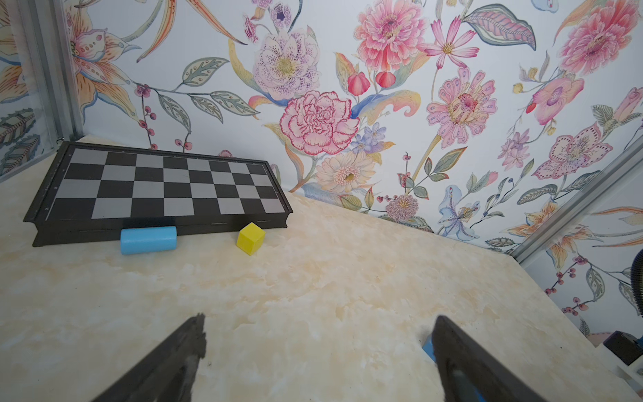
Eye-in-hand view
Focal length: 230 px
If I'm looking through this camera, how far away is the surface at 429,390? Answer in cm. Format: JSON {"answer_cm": 30.6}
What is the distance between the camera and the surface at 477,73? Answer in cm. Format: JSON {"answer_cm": 45.6}
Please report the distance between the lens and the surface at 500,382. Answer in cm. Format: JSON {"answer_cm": 6.4}
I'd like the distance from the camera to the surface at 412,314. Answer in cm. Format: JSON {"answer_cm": 39.4}
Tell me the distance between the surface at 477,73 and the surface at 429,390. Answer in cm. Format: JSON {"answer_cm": 51.2}
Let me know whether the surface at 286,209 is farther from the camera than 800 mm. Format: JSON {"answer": false}
